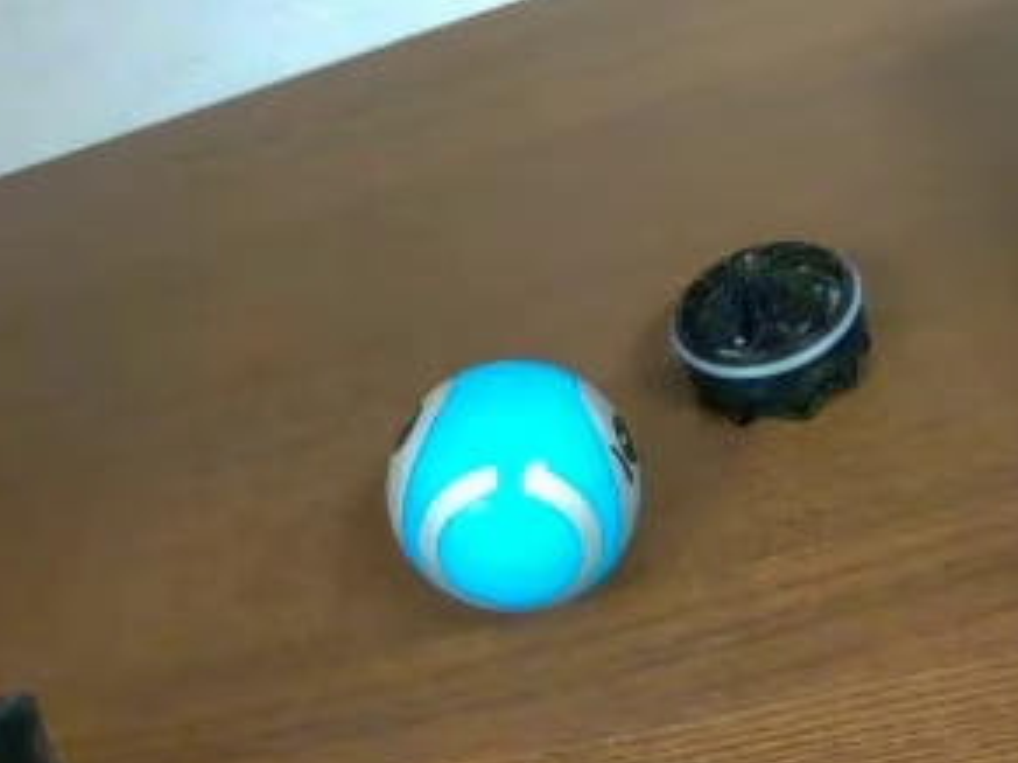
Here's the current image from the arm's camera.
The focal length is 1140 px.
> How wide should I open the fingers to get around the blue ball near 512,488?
Around 57 millimeters across.
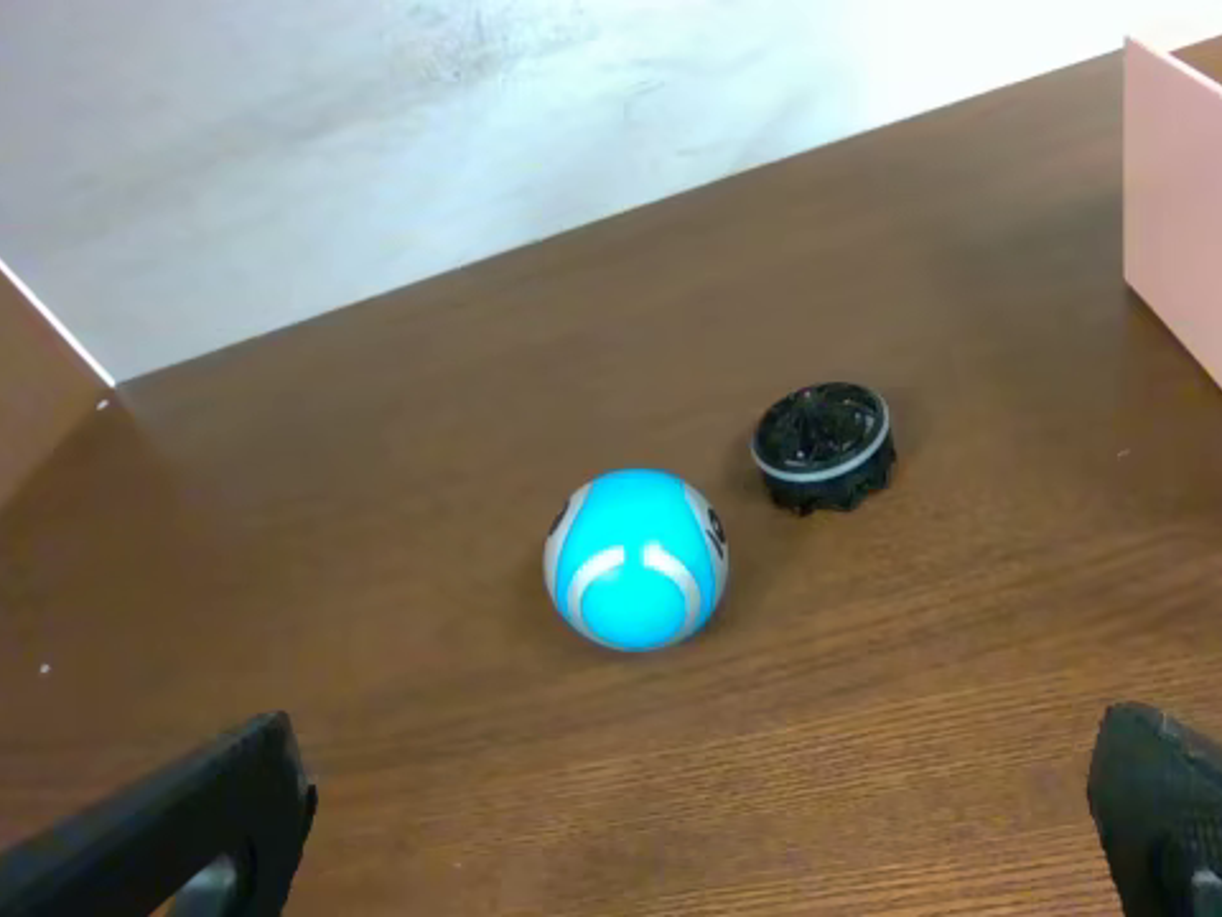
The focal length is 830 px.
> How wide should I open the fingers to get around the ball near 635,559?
Around 57 millimeters across.
